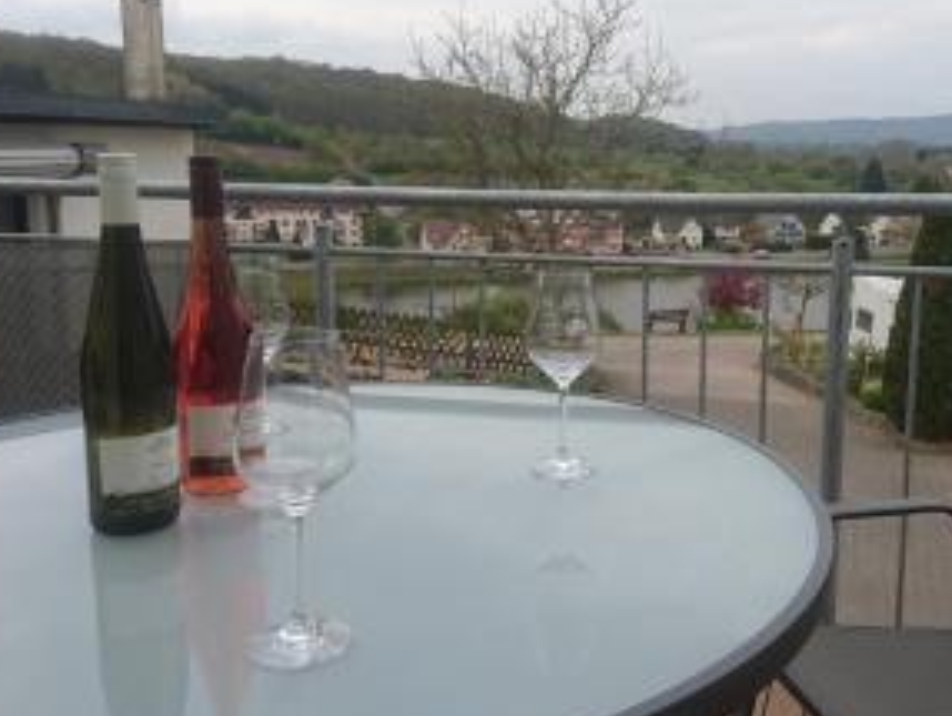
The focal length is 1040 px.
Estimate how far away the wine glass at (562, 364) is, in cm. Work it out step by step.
Edges: (560, 268), (560, 482)
Physical size ≈ 30.5 cm
Size in the image = 482 − 268 = 214 px
Distance = focal length × physical size / size in the image = 1040 × 30.5 / 214 = 148.2 cm
